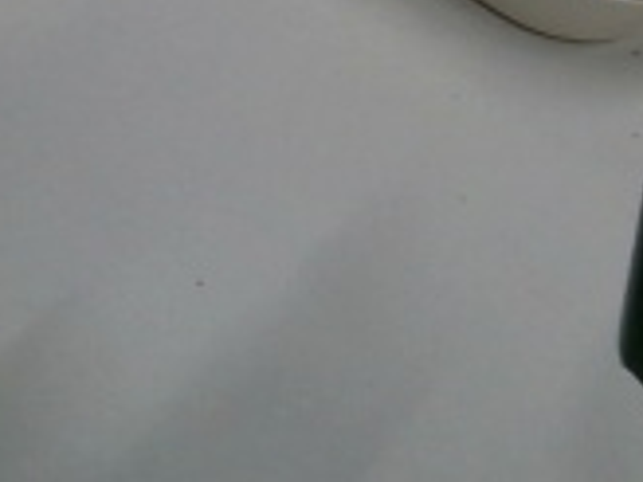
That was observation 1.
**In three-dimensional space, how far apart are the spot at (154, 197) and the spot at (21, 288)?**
2.8 cm

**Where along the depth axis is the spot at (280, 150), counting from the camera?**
15.5 cm

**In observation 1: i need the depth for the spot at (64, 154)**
14.3 cm

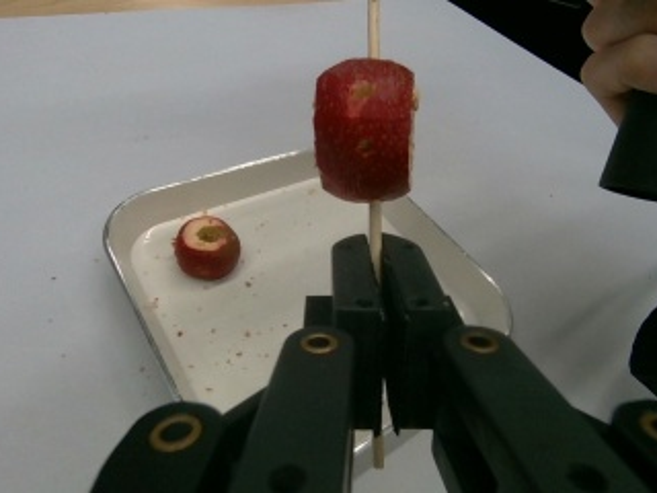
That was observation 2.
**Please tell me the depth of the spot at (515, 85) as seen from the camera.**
42.3 cm

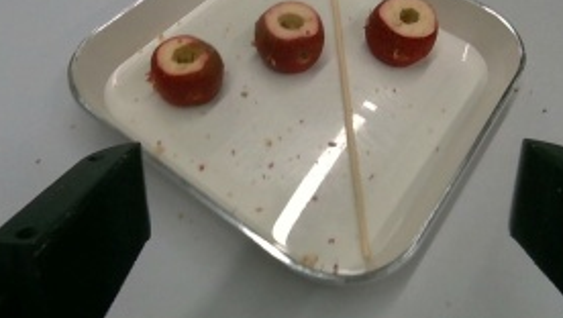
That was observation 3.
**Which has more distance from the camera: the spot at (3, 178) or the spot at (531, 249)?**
the spot at (3, 178)

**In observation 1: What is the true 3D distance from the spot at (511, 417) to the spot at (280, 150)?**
5.8 cm

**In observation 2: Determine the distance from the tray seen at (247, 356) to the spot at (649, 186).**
15.2 cm

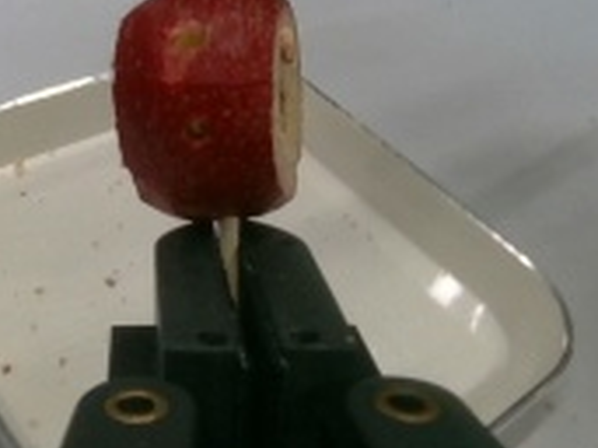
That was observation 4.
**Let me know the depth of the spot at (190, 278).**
9.0 cm

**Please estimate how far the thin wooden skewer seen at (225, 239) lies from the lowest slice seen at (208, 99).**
1.9 cm

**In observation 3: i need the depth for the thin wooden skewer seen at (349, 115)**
18.3 cm

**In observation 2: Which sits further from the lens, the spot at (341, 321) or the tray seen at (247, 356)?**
the tray seen at (247, 356)

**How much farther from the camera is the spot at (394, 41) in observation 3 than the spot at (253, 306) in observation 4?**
9.6 cm

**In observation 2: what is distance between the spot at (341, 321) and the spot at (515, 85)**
42.2 cm

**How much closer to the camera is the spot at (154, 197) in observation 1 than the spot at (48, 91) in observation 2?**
14.1 cm

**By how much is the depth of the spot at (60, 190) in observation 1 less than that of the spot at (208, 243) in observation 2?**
5.9 cm

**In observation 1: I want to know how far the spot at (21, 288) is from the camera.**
12.8 cm

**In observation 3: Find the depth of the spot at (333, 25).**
21.0 cm

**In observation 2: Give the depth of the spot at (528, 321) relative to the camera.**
22.9 cm

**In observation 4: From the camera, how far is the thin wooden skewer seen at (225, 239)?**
9.8 cm

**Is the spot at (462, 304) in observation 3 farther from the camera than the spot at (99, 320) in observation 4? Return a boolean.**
false

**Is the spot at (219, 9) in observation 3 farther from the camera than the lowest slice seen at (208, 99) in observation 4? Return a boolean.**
true

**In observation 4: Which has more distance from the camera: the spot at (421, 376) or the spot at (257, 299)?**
the spot at (421, 376)

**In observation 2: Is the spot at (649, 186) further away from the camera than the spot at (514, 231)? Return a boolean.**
false

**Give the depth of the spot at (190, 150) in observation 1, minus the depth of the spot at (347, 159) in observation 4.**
-10.6 cm

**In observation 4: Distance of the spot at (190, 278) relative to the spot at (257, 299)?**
0.9 cm

